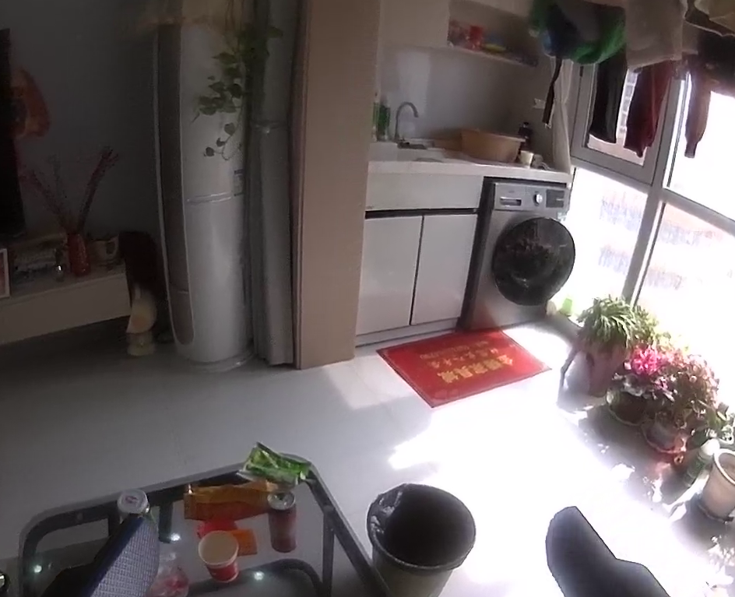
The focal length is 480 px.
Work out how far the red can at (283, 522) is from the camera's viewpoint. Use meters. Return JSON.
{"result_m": 0.767}
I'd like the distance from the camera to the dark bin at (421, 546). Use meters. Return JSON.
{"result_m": 1.166}
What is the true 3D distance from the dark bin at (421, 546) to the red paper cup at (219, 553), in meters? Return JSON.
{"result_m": 0.650}
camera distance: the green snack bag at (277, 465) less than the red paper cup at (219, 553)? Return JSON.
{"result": false}
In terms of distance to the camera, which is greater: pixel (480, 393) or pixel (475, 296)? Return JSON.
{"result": "pixel (475, 296)"}
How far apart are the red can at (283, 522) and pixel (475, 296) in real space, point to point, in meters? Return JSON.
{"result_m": 1.942}
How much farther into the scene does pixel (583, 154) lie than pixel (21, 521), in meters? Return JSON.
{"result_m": 1.296}
